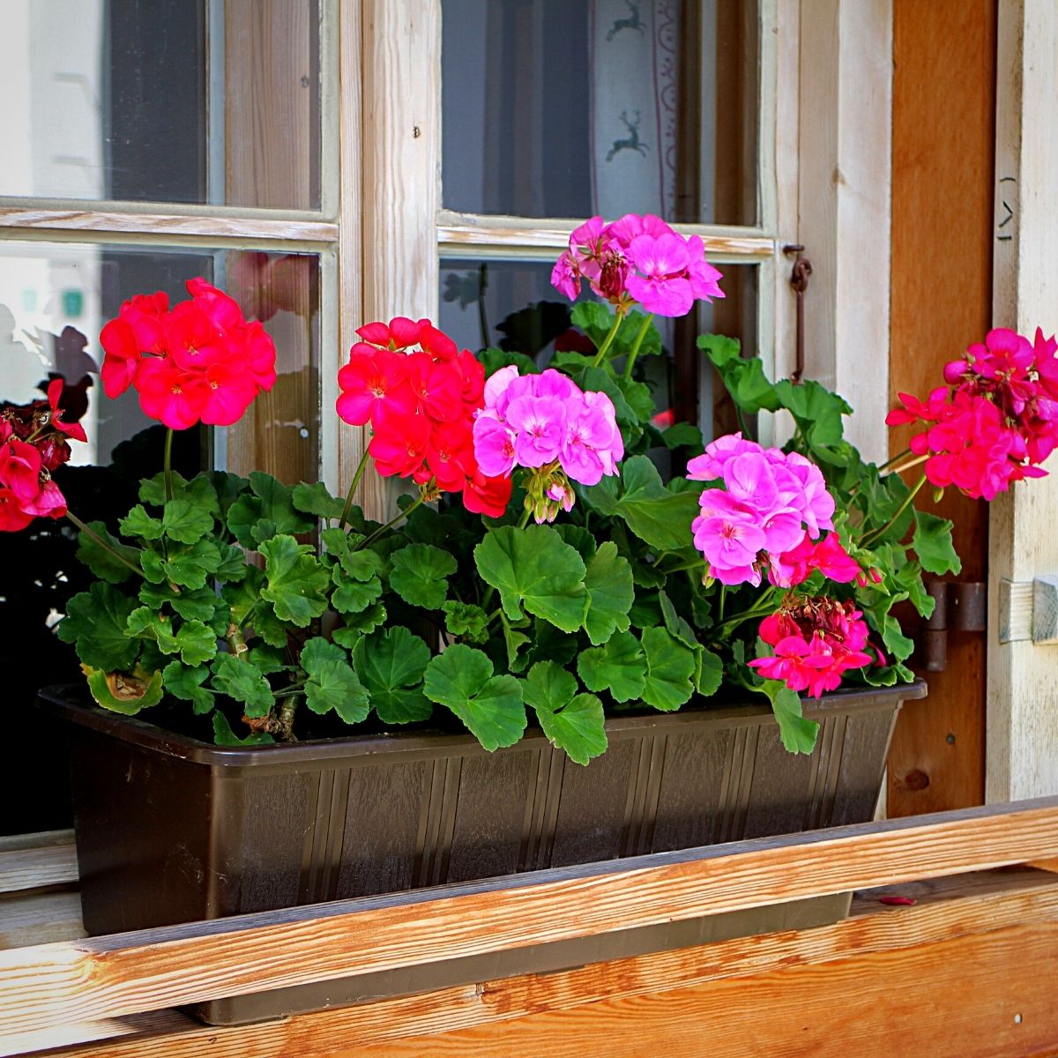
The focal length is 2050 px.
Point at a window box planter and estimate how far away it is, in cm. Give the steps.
Location: (446, 815)
Edges: (78, 847), (878, 790)
Apparent size = √((878 − 78)² + (847 − 790)²) = 802 px
Physical size ≈ 51.7 cm
Distance = focal length × physical size / apparent size = 2050 × 51.7 / 802 = 132.2 cm
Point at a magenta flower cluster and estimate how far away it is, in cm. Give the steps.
Location: (638, 265)
Edges: (562, 255), (718, 279)
Apparent size = √((718 − 562)² + (279 − 255)²) = 158 px
Physical size ≈ 10.8 cm
Distance = focal length × physical size / apparent size = 2050 × 10.8 / 158 = 140.1 cm
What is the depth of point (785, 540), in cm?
127.1
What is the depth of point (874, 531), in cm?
150.4
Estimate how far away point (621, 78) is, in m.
1.629
